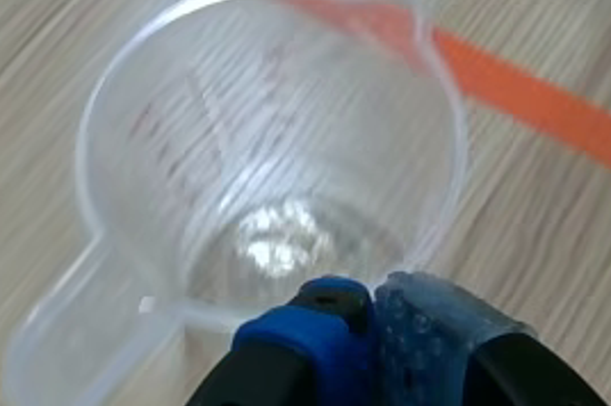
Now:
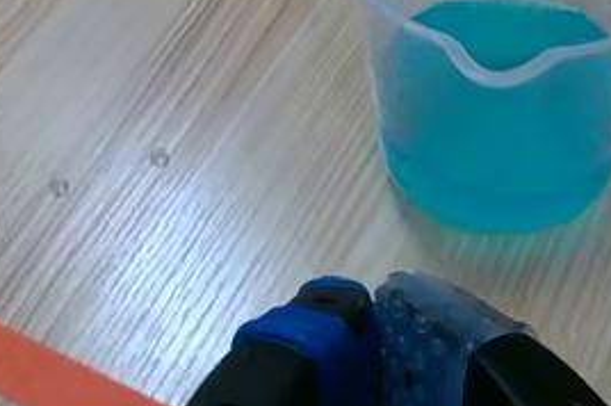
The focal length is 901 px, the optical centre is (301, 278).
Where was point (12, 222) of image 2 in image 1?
out of view
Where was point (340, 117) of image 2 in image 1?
out of view
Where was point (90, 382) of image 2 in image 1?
out of view
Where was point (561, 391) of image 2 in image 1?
on the gripper
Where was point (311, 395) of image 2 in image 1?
on the gripper
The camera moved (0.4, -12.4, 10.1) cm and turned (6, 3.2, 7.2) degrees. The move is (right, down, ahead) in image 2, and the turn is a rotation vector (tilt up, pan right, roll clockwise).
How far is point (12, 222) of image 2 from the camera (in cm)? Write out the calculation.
Match in image 1: out of view, so can't triangulate
Depth: about 30.0 cm
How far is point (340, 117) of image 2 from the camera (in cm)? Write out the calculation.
Match in image 1: out of view, so can't triangulate
Depth: about 31.1 cm
